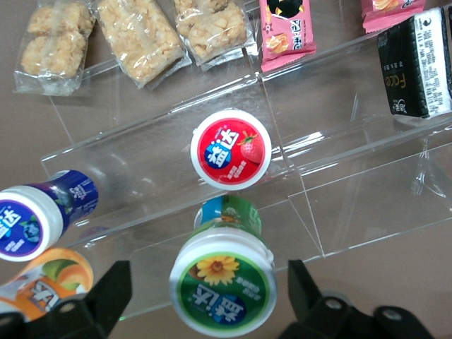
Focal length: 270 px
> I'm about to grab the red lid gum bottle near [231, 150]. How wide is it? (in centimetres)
5.3
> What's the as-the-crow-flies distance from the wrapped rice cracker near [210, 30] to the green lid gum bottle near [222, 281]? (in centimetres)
24.1
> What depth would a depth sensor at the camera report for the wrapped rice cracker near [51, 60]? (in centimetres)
28.7
